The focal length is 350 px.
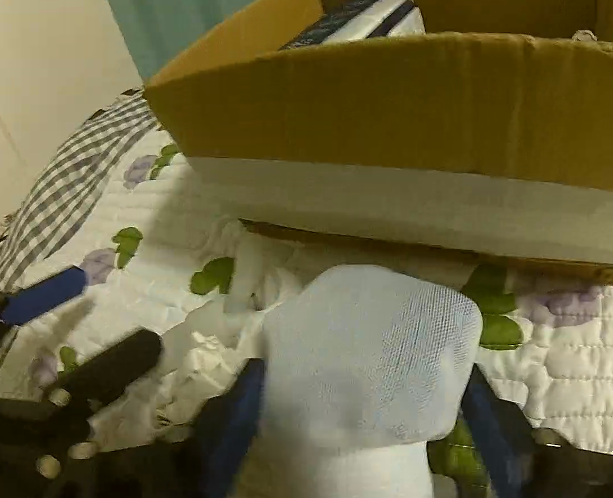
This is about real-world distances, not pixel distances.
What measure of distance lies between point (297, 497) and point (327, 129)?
112 millimetres

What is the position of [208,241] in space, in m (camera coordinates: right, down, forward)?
(-0.064, -0.005, 0.220)

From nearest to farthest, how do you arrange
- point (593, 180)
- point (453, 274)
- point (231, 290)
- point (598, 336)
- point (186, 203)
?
point (593, 180)
point (598, 336)
point (453, 274)
point (231, 290)
point (186, 203)

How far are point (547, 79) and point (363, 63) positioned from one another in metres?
0.047

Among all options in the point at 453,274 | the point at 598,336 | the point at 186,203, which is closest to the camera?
the point at 598,336

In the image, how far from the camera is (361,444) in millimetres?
83

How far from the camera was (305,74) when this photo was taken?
0.298 feet

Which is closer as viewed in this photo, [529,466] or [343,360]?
[529,466]

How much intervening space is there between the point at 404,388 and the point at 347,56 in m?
0.089

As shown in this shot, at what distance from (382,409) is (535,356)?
0.074 metres

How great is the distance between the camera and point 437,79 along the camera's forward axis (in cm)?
7.6

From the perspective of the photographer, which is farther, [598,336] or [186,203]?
[186,203]

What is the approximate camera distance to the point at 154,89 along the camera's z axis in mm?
123

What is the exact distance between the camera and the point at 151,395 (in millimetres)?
158

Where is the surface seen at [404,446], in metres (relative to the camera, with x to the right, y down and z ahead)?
(0.026, 0.055, 0.083)

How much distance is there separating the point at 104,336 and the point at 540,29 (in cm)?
35.5

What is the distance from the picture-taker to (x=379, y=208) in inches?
5.01

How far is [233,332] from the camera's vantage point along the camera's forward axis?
0.151 m

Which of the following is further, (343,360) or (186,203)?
(186,203)

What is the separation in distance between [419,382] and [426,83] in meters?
0.078

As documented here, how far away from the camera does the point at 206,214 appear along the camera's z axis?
23.5 cm

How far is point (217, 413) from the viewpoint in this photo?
8.4 cm

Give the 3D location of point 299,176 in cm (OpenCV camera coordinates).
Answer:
(-0.3, -2.7, 13.0)
